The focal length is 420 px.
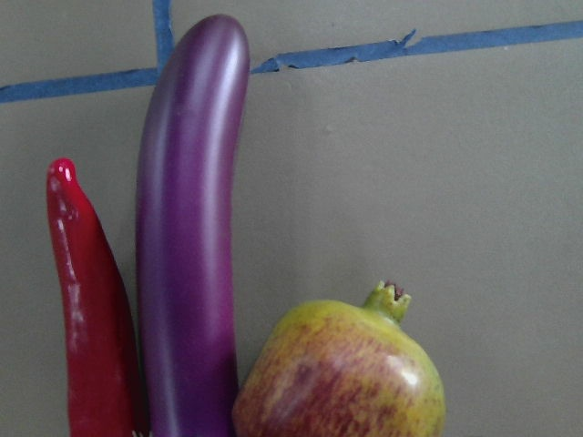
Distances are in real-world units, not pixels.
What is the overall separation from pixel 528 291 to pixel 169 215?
0.177 metres

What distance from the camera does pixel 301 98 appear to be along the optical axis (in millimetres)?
226

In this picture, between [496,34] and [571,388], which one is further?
[496,34]

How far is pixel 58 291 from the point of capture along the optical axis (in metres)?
0.208

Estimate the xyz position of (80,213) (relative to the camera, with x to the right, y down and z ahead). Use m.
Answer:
(-0.089, -0.001, 0.178)

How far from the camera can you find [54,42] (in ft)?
0.753

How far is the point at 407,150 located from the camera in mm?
221

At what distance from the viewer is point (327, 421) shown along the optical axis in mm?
136

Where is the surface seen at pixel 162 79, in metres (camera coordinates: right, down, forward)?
(-0.059, -0.063, 0.193)

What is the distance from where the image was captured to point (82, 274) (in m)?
0.180

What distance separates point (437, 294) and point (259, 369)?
0.333 feet

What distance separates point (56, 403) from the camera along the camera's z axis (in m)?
0.199

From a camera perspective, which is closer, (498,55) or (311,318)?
(311,318)

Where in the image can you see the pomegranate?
(342,373)

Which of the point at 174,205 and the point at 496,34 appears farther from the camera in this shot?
the point at 496,34

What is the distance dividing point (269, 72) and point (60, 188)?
0.392 ft

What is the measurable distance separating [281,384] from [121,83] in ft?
0.582

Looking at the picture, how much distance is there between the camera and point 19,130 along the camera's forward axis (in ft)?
0.729
